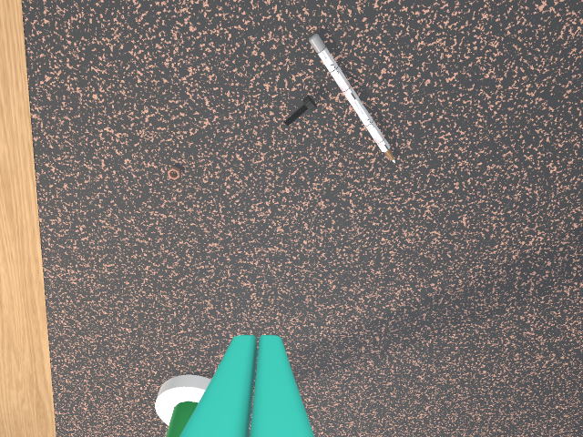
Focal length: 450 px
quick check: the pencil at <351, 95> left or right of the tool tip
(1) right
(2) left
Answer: 1
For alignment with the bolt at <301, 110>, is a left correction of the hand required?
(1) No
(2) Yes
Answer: 1
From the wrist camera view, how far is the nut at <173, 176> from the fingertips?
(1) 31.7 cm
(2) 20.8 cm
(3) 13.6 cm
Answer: 1
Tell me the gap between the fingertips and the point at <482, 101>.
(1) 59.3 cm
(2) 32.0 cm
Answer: 2
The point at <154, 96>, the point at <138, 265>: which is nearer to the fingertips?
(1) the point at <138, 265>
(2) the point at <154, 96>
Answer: 2
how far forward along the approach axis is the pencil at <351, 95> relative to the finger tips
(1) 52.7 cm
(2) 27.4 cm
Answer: 2
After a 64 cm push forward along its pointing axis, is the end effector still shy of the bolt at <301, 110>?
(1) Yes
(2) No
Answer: 2
